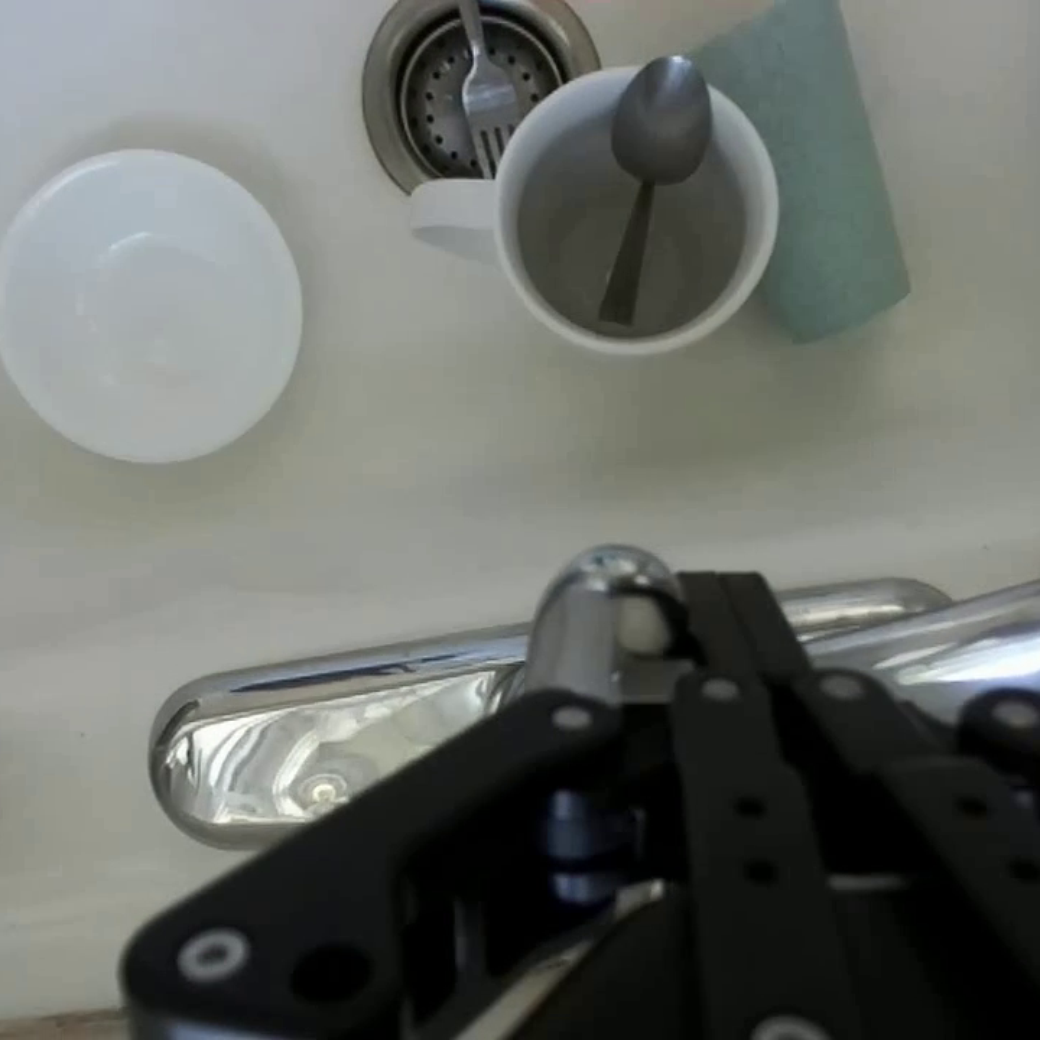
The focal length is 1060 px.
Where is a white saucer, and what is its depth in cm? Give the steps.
Pixel: (142, 272)
Edges: (35, 195), (259, 419)
Apparent span = sqrt((259 - 35)^2 + (419 - 195)^2) = 317 px
Physical span: about 13.9 cm
Distance = focal length * physical span / apparent span = 1060 * 13.9 / 317 = 46.5 cm
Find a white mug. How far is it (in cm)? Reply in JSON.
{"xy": [533, 221], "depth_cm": 41.1}
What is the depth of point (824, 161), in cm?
43.1
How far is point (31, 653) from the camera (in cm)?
33.8
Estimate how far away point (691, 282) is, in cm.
44.3
